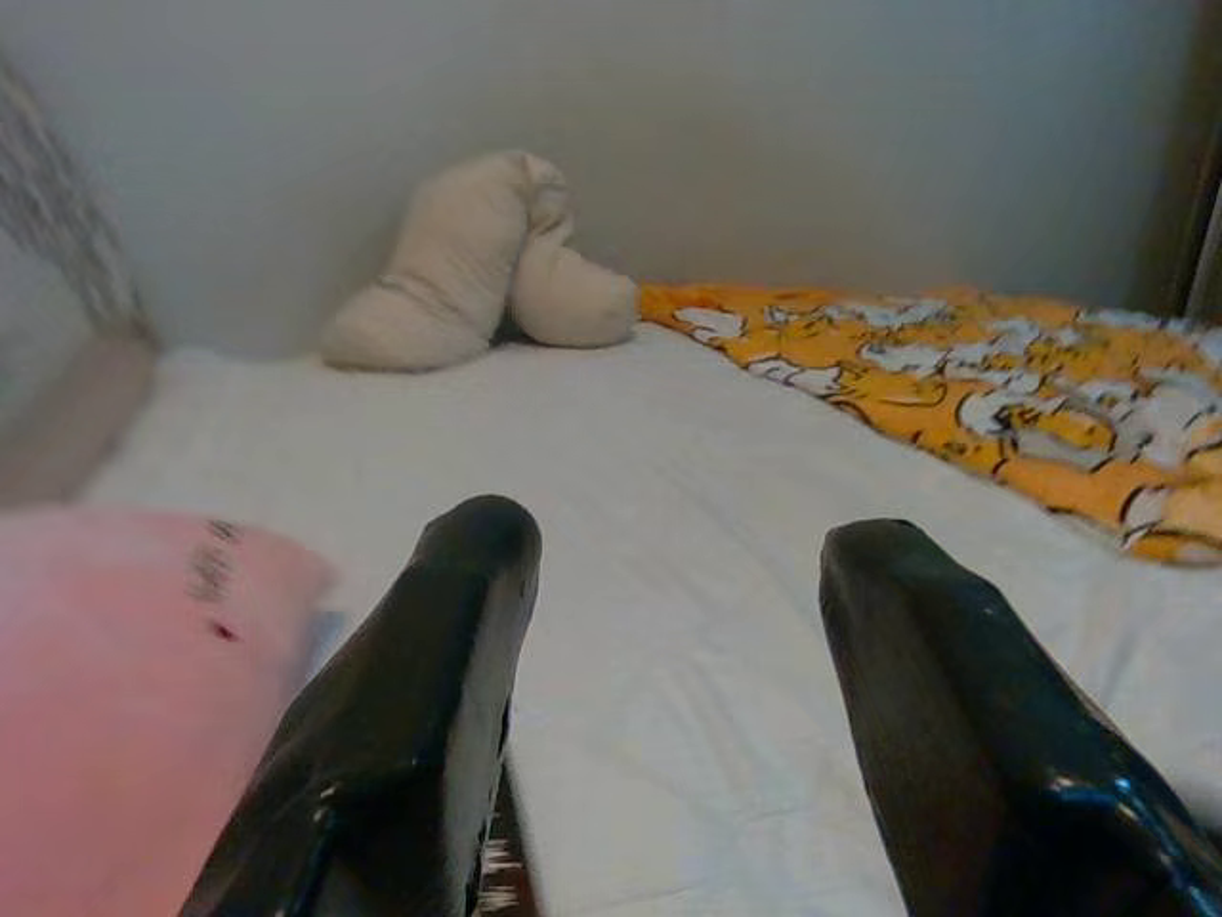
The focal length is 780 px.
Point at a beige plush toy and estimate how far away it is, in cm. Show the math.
Pixel: (476, 258)
Edge pixels: (456, 166), (482, 351)
Size in pixels = √((482 - 456)² + (351 - 166)²) = 187 px
Real size ≈ 26.1 cm
Distance from the camera = focal length × real size / size in pixels = 780 × 26.1 / 187 = 108.9 cm
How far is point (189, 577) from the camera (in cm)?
33.0
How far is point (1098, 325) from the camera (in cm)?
120.2
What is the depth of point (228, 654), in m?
0.302
